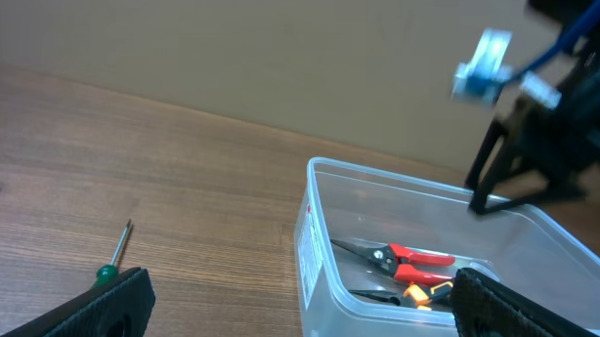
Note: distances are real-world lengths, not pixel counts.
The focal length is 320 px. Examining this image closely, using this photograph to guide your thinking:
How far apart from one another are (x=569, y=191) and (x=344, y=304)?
190 millimetres

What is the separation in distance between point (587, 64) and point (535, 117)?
0.052 meters

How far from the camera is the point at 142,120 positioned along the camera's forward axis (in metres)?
0.496

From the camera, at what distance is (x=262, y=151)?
0.521m

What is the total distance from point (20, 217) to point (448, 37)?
0.649 m

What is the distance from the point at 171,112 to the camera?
0.547m

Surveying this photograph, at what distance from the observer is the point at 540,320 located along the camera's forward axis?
62 mm

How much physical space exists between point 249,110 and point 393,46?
285 millimetres

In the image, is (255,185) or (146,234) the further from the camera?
(255,185)

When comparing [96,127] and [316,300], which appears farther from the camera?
[96,127]

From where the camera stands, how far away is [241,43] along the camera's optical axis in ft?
1.761

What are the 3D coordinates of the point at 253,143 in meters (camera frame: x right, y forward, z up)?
(-0.078, 0.539, 0.043)

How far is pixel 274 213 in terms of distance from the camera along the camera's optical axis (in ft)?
1.294

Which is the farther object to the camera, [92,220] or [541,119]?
[92,220]

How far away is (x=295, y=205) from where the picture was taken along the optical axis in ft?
1.383

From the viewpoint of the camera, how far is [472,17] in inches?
21.52

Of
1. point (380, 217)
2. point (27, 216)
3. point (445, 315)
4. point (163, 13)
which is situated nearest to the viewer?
point (445, 315)

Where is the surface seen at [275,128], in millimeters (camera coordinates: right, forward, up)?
(-48, 617, 77)

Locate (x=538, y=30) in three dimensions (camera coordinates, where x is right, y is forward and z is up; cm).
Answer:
(43.7, 56.9, 25.2)

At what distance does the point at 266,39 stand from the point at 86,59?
0.299 metres

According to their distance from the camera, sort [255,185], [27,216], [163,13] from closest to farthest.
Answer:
1. [27,216]
2. [255,185]
3. [163,13]

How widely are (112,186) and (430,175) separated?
1.844 feet

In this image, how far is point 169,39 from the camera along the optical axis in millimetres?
524
